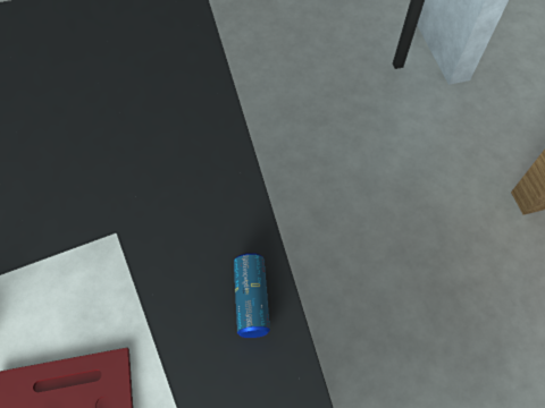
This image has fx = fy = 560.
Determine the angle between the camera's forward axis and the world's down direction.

28°

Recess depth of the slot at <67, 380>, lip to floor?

0.6 cm

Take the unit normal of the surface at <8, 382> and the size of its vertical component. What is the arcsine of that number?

90°

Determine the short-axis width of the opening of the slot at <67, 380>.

1.8 cm

